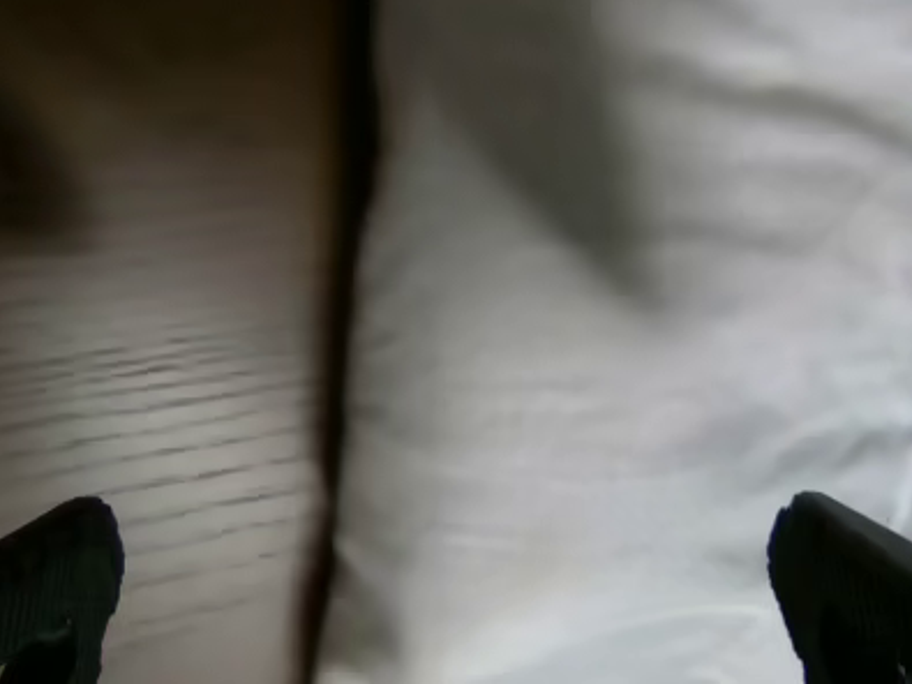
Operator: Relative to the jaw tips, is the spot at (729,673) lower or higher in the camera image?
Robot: Lower
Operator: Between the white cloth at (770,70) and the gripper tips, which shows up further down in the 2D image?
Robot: The gripper tips
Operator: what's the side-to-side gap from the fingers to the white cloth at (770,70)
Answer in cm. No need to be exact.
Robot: Right by 6cm
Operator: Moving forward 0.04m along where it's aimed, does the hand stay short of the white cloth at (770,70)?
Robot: Yes
